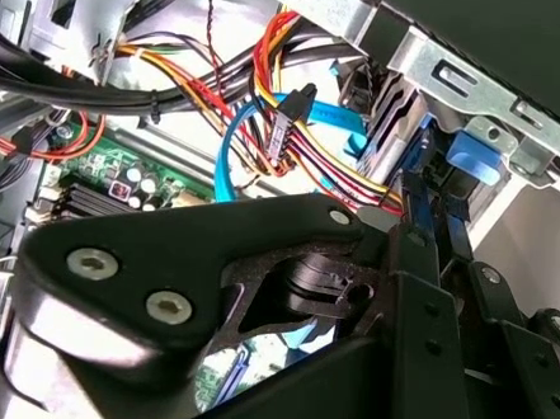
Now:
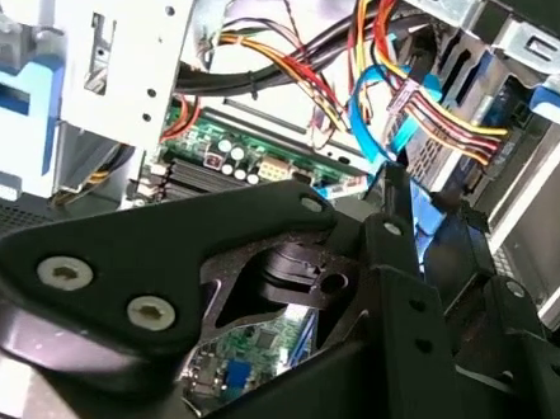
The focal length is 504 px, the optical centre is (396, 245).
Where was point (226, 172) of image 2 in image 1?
[134, 205]
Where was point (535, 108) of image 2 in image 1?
[452, 159]
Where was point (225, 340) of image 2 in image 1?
hidden
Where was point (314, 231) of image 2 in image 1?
on the gripper
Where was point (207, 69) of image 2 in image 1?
[100, 81]
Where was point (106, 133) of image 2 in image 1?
out of view
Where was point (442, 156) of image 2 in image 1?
hidden
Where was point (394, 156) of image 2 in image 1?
hidden
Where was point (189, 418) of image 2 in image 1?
on the gripper
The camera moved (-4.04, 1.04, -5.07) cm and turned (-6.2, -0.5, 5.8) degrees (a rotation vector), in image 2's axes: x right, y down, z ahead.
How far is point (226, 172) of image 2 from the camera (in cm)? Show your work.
In image 1: (134, 205)
Lens distortion: small
With the camera's turn undone = (134, 205) rotated by (6.2, 0.5, -5.8) degrees = (131, 177)
Shift in x = 131 − 226 = -95 px
Pixels from centre = 131 − 396 = -265 px
Depth = (focal length × move right − pixels from centre × move ahead) / shift = (504 × (-4.04) − (-265) × (-5.07)) / (-95) = (-2036.16 − 1343.55) / (-95) = -3379.71 / (-95) = 35.6 cm
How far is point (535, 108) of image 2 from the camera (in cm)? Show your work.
In image 1: (452, 159)
Lens distortion: small
With the camera's turn undone = (452, 159) rotated by (6.2, 0.5, -5.8) degrees = (446, 96)
Shift in x = 446 − 535 = -89 px
Pixels from centre = 446 − 396 = 50 px
Depth = (focal length × move right − pixels from centre × move ahead) / shift = (504 × (-4.04) − 50 × (-5.07)) / (-89) = (-2036.16 − (-253.5)) / (-89) = -1782.66 / (-89) = 20.0 cm
